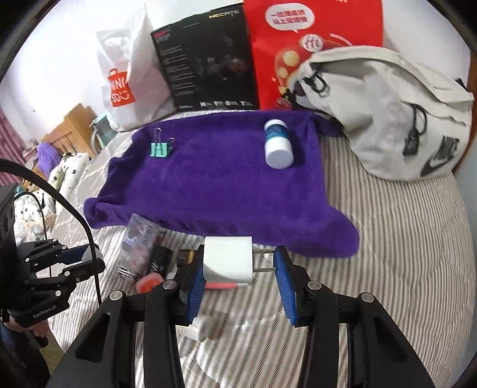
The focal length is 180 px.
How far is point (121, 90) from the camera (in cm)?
29.0
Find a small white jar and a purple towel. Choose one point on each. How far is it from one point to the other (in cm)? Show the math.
Small white jar: at (279, 152), depth ≈ 21.9 cm
Purple towel: at (216, 185), depth ≈ 24.4 cm
Gap in the image plane ≈ 8.9 cm
Depth gap = 24.4 - 21.9 = 2.5 cm
Distance = sqrt(gap in the image plane^2 + depth gap^2) = sqrt(8.9^2 + 2.5^2) = 9.2 cm
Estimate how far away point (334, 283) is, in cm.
15.5
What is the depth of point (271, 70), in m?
0.25
